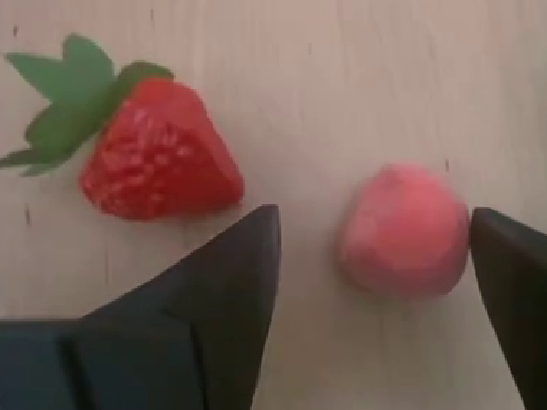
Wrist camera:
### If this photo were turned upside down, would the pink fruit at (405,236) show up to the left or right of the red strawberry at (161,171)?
left

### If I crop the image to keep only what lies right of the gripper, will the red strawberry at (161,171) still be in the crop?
no

